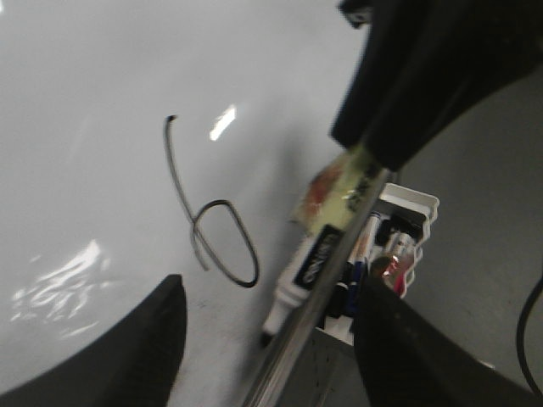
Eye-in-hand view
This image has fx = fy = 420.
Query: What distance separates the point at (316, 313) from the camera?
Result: It's 24.7 cm away.
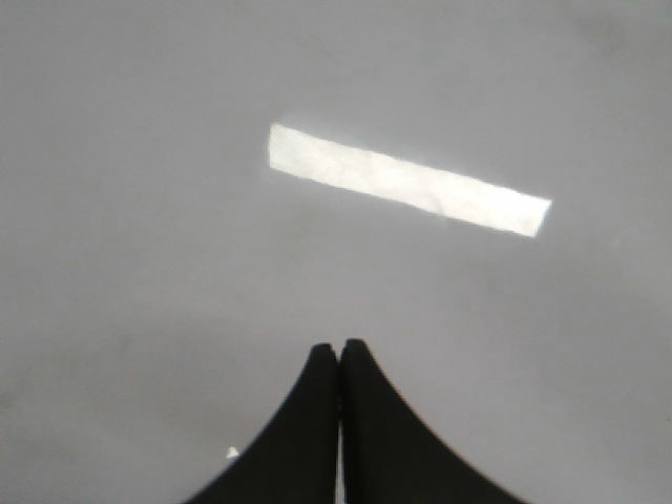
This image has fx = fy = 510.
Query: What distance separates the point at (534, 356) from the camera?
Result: It's 20.2 cm away.
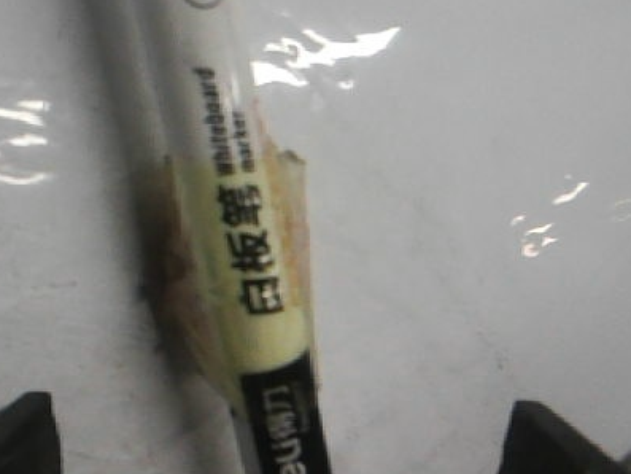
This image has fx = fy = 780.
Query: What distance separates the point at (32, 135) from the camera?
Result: It's 12.1 cm away.
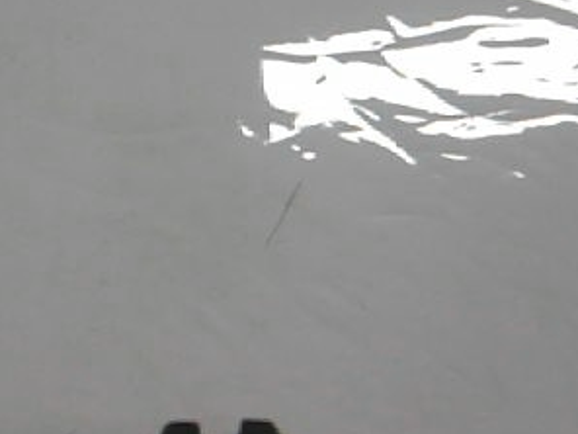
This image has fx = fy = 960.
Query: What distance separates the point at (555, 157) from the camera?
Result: It's 22.4 cm away.
